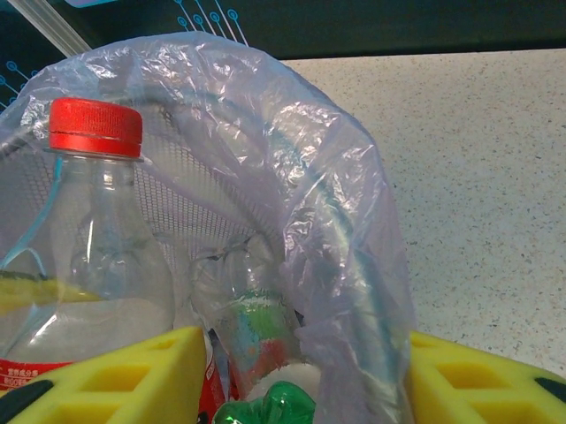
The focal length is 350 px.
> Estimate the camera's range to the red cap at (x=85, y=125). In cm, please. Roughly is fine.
Maybe 11 cm.
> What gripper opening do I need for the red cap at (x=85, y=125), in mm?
About 17 mm, judging by the image.
